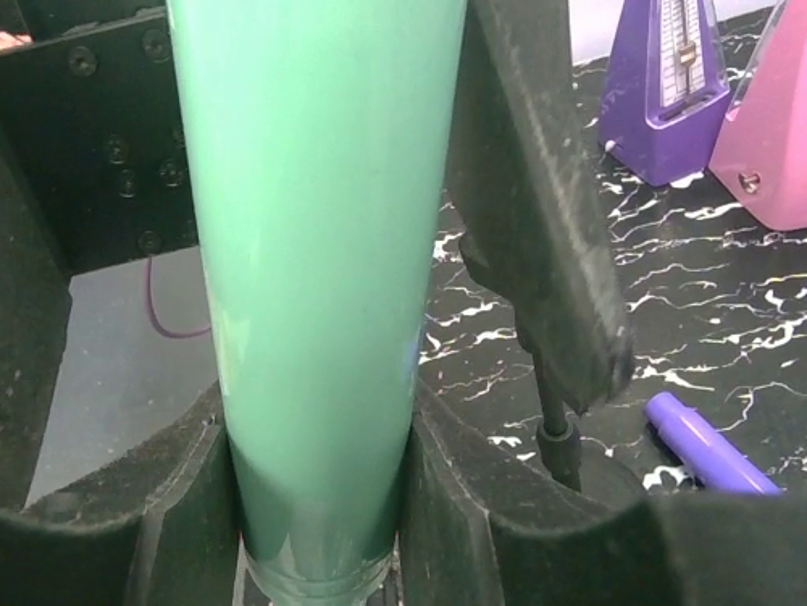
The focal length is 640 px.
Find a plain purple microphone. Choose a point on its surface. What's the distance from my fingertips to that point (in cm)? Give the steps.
Where the fingertips would meet: at (322, 381), depth: about 14.9 cm
Plain purple microphone: at (702, 448), depth: about 43.2 cm
Ahead = object depth - fingertip depth = 43.2 - 14.9 = 28.3 cm
Right of the fingertips: about 26.0 cm
Down from the fingertips: about 8.4 cm
Straight-line distance = sqrt(ahead^2 + right^2 + down^2) = sqrt(28.3^2 + 26.0^2 + 8.4^2) = 39.3 cm
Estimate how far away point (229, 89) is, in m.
0.07
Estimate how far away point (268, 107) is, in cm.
6.5
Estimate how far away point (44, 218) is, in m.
0.13
